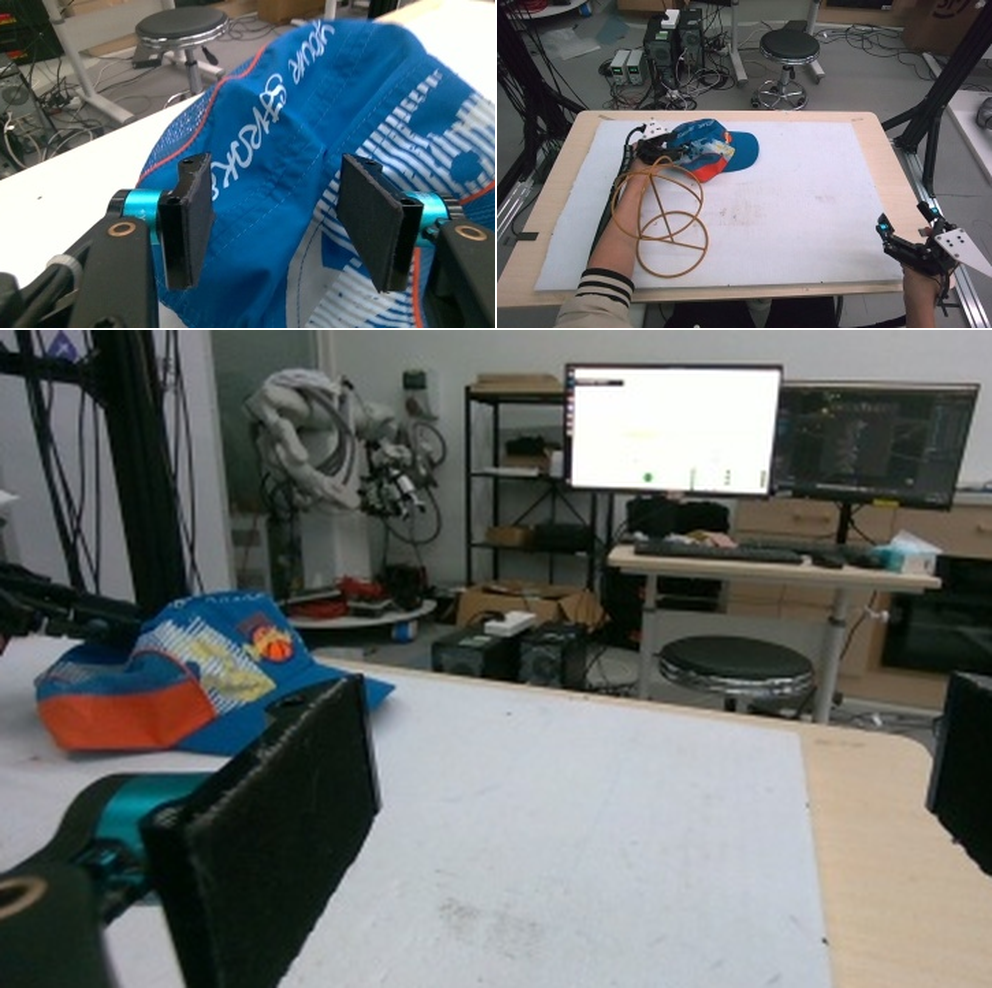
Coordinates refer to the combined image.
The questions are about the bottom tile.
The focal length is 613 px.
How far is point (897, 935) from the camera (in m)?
0.299
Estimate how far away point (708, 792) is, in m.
0.409
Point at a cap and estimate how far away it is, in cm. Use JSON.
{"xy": [201, 679], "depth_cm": 42.3}
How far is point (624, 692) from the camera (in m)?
2.287
